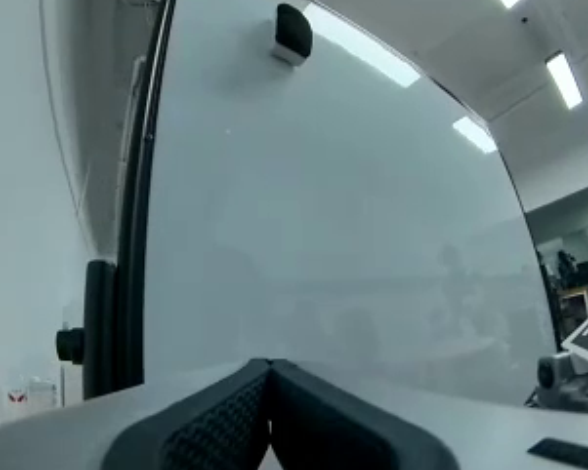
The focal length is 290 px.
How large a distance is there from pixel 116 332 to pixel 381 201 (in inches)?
14.09

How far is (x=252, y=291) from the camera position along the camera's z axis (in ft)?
0.836

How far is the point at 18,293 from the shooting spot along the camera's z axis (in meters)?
0.937

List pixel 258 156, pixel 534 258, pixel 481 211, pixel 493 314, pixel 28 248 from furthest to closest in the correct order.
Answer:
pixel 28 248 > pixel 534 258 > pixel 481 211 > pixel 493 314 > pixel 258 156

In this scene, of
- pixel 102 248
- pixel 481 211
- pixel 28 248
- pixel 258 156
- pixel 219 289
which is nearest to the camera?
pixel 219 289

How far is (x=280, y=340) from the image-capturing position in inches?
10.11

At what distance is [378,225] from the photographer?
388 millimetres

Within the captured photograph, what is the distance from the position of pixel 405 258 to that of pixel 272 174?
22.5 cm

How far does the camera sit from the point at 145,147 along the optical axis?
9.00 inches

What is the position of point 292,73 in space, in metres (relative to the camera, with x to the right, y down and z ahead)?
(0.000, -0.232, 0.388)

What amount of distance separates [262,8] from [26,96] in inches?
40.89

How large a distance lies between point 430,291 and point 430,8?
2.836 meters

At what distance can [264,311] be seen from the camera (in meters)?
0.257

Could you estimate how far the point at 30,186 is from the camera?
3.333 feet

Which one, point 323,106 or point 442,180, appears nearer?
point 323,106

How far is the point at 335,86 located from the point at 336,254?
11.17 inches

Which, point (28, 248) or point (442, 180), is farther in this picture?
point (28, 248)

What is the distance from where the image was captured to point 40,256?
1.253m

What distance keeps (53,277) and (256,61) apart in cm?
200.0

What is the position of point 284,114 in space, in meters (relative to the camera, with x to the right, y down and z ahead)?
(-0.011, -0.151, 0.349)

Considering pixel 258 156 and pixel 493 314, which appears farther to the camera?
pixel 493 314

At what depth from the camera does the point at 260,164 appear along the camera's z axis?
30.2 centimetres

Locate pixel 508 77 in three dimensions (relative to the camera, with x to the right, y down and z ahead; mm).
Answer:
(2635, -1839, 2892)
